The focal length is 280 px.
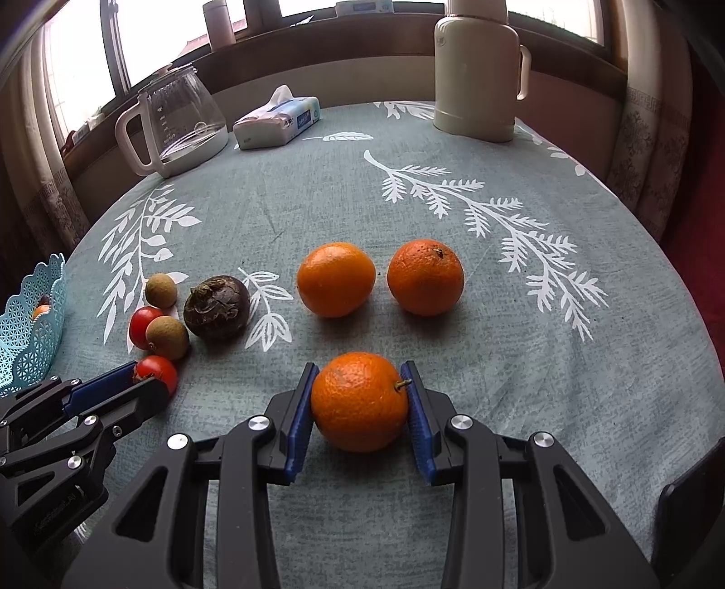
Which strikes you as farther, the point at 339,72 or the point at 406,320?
the point at 339,72

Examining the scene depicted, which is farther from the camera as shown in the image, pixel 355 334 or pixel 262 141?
pixel 262 141

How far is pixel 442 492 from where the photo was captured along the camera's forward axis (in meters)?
0.088

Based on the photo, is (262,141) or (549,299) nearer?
(549,299)

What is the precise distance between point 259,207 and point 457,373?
0.216 m

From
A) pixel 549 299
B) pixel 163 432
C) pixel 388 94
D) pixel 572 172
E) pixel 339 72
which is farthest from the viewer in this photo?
pixel 388 94

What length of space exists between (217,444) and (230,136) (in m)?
0.585

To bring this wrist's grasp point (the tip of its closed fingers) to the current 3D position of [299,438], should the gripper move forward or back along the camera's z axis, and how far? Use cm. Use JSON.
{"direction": "back", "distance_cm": 5.0}

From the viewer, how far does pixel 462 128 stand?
311 mm

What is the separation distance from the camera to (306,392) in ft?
0.324

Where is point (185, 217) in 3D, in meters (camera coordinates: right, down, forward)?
(-0.190, -0.089, 0.252)

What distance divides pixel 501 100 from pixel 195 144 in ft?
1.599

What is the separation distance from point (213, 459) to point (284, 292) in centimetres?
11.6

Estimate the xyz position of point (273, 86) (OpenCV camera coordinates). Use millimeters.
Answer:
(-202, -499, 492)

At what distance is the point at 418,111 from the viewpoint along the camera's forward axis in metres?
0.397

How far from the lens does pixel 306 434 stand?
8.7 cm

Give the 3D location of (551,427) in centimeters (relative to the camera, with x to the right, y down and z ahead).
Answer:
(8.8, 6.0, 9.6)

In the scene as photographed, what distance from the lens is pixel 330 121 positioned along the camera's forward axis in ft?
1.311

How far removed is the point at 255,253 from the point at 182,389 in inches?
4.34

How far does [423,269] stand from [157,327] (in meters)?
0.151

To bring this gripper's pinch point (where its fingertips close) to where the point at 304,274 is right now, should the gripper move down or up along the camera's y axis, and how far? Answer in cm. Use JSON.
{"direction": "up", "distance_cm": 4.9}

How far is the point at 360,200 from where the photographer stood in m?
0.222

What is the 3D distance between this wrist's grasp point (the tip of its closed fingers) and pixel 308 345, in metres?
0.033

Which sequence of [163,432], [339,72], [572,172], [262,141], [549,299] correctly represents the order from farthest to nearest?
[339,72], [262,141], [572,172], [549,299], [163,432]

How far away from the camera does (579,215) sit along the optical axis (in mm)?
188

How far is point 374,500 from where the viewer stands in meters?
0.089

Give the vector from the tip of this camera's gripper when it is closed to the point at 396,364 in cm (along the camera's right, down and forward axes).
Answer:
(1.6, -0.5, 0.1)
